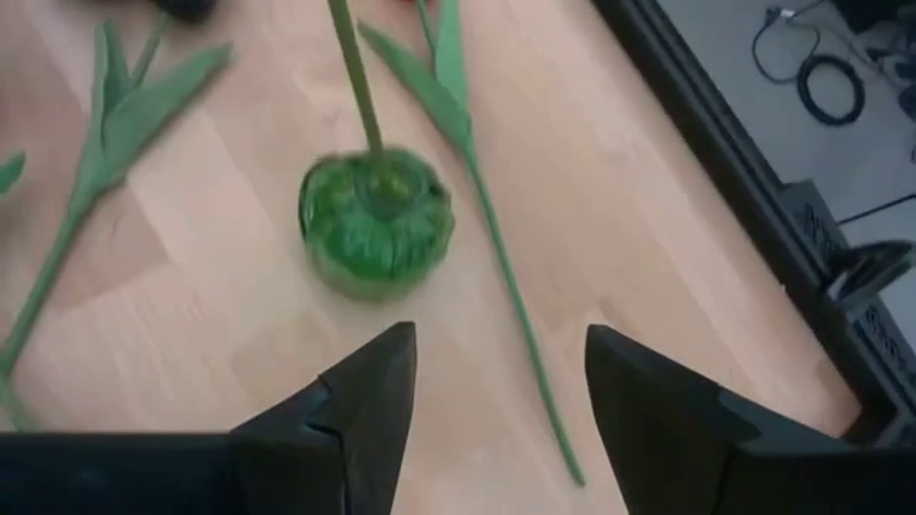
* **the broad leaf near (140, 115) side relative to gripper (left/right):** left
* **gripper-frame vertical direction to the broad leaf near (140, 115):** up
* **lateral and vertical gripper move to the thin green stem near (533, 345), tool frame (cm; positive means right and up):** +2.7, -7.1
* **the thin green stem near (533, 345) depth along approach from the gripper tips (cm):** 11.5
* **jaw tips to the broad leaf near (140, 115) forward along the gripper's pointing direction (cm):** 12.7
